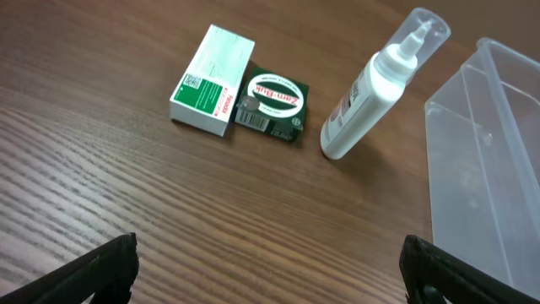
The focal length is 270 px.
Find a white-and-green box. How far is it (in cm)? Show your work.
Position in the image: (203, 97)
Edge pixels: (186, 69), (238, 88)
Span in pixels = √((238 - 186)² + (88 - 69)²) = 55 px
Real span ≈ 4.9 cm
Depth = focal length × real span / span in pixels = 270 × 4.9 / 55 = 24.1 cm
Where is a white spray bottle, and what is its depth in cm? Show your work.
Position in the image: (380, 84)
Edge pixels: (363, 70), (398, 98)
Span in pixels = √((398 - 363)² + (98 - 70)²) = 45 px
Real span ≈ 3.4 cm
Depth = focal length × real span / span in pixels = 270 × 3.4 / 45 = 20.4 cm
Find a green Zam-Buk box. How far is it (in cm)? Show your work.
Position in the image: (271, 113)
Edge pixels: (242, 93), (305, 116)
Span in pixels = √((305 - 242)² + (116 - 93)²) = 67 px
Real span ≈ 6.2 cm
Depth = focal length × real span / span in pixels = 270 × 6.2 / 67 = 25.0 cm
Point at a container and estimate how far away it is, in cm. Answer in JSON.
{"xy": [483, 109], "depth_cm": 25.7}
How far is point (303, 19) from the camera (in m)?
0.405
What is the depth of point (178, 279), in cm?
18.1
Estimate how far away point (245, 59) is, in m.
0.277
